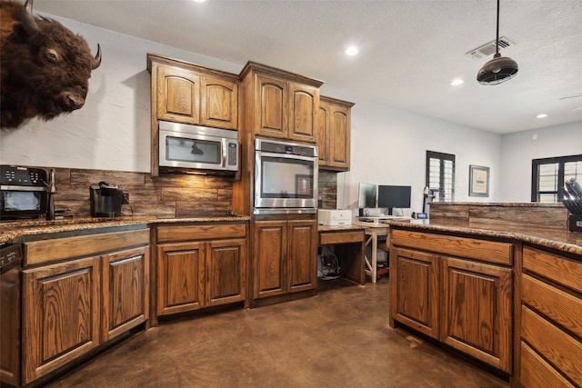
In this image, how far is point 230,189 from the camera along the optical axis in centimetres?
323

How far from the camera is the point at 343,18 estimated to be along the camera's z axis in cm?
245

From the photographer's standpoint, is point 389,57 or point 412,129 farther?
point 412,129

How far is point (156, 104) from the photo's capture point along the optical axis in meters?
2.57

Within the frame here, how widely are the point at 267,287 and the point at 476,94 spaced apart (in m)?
4.32

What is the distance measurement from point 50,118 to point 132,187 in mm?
851

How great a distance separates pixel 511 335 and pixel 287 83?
111 inches

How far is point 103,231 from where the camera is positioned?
1.93m

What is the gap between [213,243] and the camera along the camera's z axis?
257 centimetres

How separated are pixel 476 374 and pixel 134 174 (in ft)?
10.8

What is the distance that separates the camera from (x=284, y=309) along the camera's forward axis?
278 centimetres

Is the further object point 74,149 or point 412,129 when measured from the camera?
point 412,129

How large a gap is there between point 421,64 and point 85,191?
13.0 ft

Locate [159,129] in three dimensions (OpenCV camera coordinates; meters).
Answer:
(-1.26, -0.62, 2.57)

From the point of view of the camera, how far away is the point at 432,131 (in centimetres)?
540

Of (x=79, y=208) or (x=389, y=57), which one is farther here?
(x=389, y=57)

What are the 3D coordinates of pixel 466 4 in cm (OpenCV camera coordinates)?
(147, -159, 225)

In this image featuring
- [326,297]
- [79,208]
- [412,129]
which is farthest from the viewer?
[412,129]

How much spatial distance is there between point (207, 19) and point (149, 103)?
40.9 inches

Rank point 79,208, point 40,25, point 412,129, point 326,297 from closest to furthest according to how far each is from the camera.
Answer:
point 40,25
point 79,208
point 326,297
point 412,129

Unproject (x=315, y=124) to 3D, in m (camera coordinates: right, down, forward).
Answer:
(0.28, -0.82, 3.14)

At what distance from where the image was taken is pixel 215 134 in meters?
2.82

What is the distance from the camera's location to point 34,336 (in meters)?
1.53
